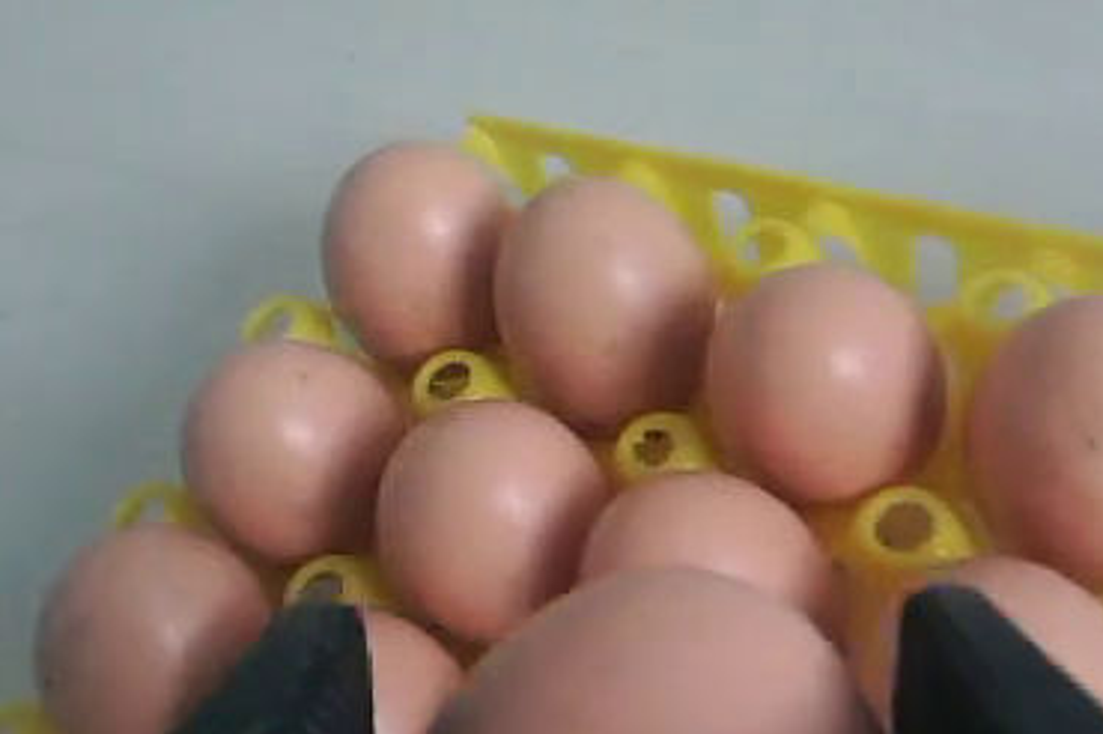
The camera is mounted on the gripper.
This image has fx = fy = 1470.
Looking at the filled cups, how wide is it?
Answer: Close to 4.0 cm.
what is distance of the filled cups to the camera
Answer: The depth is 25.6 cm.
